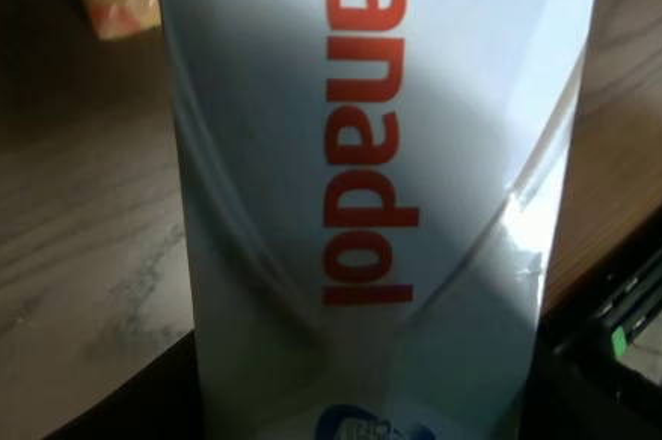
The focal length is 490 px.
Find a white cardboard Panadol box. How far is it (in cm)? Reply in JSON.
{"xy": [376, 17], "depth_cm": 5.6}
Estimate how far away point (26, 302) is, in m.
0.179
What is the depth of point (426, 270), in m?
0.064
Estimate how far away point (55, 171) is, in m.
0.175
